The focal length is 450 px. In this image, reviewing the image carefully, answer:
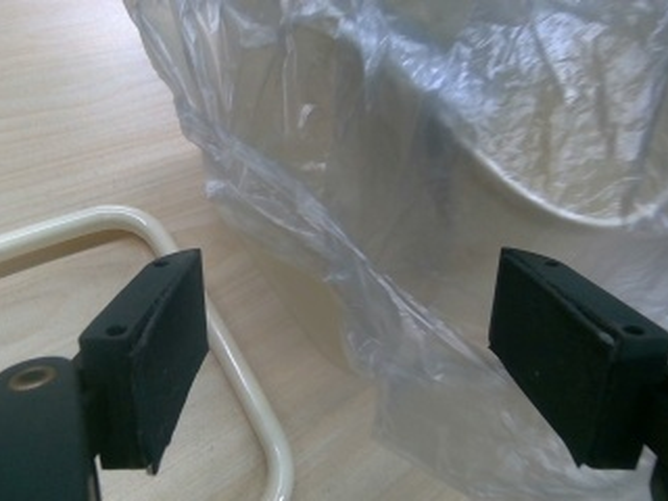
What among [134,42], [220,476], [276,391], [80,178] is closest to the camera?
[220,476]

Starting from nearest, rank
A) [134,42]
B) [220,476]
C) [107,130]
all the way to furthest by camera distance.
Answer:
[220,476] → [107,130] → [134,42]

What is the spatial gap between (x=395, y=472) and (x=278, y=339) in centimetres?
7.9

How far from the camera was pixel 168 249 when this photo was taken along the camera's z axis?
0.710 feet

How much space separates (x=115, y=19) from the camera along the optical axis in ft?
0.960

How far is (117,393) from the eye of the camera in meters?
0.065

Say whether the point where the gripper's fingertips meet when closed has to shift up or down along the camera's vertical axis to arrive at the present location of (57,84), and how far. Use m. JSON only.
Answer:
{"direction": "up", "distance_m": 0.104}

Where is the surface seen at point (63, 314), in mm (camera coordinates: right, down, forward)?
(-119, 28, 191)

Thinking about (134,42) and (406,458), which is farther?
(134,42)

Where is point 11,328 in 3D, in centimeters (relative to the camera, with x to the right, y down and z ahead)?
(-13.6, 3.3, 18.2)

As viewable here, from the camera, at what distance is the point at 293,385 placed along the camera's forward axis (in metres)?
0.207

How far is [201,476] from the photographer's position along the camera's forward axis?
0.580 ft

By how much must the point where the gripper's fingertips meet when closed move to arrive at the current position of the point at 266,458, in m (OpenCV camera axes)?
(-0.031, 0.080, 0.074)

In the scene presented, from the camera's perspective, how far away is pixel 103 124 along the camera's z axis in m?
0.248

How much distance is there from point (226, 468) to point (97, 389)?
0.447ft

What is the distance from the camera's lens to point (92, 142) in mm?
240

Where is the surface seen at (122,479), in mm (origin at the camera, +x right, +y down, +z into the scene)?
(-82, 88, 168)

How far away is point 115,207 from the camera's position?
0.215m

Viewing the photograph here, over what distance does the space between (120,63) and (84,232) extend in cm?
13.0

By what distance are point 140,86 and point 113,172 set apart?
0.069 meters

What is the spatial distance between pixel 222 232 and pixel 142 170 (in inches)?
2.24

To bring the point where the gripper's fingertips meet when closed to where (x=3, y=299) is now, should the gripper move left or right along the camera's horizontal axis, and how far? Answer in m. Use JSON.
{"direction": "left", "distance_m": 0.146}

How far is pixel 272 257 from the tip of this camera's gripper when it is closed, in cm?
12.8

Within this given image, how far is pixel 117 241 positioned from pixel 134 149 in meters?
0.060

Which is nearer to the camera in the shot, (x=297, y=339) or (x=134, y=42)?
(x=297, y=339)

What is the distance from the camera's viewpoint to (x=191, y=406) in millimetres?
189
